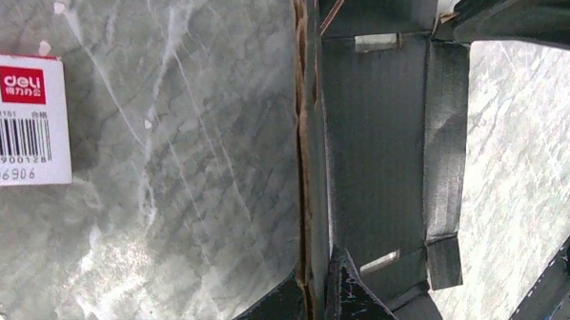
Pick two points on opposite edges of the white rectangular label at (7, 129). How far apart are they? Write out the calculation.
Actual span ≈ 3.7 cm
Edges: (7, 55), (7, 186)
Span in pixels = 186 − 55 = 131 px
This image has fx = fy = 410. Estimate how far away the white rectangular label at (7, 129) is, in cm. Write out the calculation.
Distance from the camera = focal length × actual span ÷ span in pixels = 410 × 3.7 ÷ 131 = 11.6 cm
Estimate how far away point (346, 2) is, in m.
0.18
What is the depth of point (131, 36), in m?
0.14
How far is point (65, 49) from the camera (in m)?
0.13
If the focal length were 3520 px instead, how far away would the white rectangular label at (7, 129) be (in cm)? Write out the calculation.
Distance from the camera = focal length × actual span ÷ span in pixels = 3520 × 3.7 ÷ 131 = 99.4 cm
